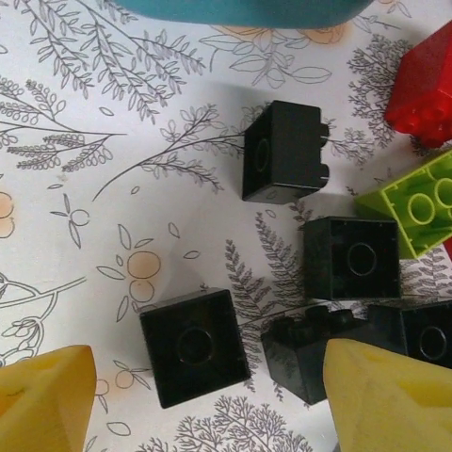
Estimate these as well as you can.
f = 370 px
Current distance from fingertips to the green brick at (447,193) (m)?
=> 0.133 meters
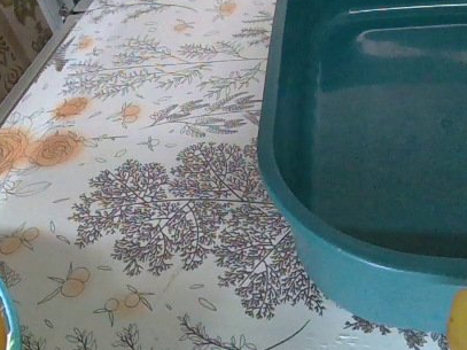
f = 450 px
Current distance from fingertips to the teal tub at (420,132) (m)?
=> 0.172 meters
